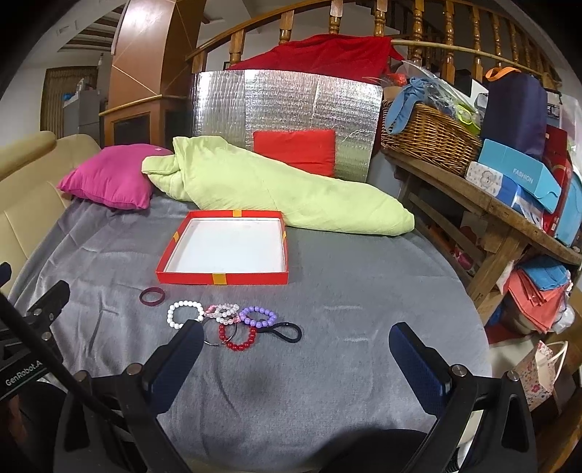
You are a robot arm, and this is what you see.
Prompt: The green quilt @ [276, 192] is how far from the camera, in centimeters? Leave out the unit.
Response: 59.9

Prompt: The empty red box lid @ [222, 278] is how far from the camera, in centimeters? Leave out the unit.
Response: 40.0

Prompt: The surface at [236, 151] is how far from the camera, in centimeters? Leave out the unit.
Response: 69.2

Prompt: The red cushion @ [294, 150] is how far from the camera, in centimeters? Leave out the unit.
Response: 100.4

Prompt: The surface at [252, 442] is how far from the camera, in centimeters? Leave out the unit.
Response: 20.0

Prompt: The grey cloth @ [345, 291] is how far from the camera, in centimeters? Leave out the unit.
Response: 43.0

